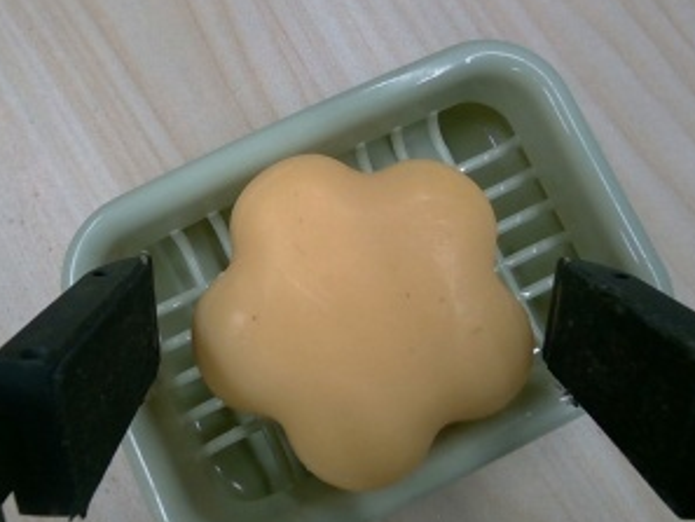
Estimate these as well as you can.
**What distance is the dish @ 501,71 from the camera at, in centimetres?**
The dish @ 501,71 sits about 11.6 centimetres away.

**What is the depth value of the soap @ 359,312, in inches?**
It's roughly 3.4 inches from the lens.

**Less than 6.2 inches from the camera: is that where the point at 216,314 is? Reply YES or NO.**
YES.

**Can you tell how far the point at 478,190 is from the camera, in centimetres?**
Its depth is about 9.6 centimetres.

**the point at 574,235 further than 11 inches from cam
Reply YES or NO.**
NO.

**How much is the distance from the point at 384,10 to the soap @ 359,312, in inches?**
It comes to 4.1 inches.

